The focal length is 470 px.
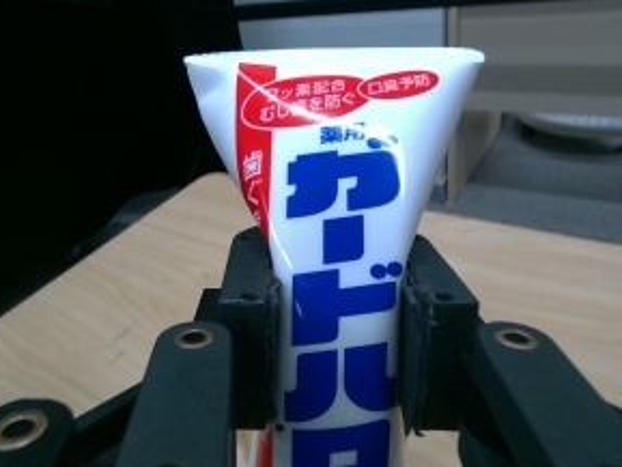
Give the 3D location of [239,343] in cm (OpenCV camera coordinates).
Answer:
(-1.1, 1.8, 7.4)

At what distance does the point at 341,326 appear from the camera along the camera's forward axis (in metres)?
0.084

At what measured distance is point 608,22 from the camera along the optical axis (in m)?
1.112

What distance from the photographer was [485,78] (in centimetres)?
131.6

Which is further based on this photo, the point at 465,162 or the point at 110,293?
the point at 465,162

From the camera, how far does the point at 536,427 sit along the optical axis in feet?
0.175

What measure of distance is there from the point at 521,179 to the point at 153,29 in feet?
4.380

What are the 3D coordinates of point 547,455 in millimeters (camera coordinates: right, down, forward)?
(24, 23, 50)

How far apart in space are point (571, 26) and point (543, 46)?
7.1 centimetres

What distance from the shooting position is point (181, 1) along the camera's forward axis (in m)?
1.283

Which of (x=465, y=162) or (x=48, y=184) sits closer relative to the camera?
(x=48, y=184)

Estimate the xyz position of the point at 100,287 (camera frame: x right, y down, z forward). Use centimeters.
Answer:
(-22.3, 5.7, 48.2)

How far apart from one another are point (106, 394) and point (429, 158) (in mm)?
362

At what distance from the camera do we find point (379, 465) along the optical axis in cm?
8.7

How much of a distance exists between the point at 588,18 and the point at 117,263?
46.78 inches

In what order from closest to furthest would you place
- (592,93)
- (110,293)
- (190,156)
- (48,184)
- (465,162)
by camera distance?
1. (110,293)
2. (592,93)
3. (48,184)
4. (465,162)
5. (190,156)

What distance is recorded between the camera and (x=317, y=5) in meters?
1.105

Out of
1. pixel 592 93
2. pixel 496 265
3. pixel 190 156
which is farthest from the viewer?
pixel 190 156

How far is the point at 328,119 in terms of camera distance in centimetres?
8.0

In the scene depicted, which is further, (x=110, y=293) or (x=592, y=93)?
(x=592, y=93)

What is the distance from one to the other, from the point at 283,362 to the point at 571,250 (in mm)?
413

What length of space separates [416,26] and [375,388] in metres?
1.368

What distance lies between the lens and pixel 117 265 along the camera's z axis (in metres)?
0.510
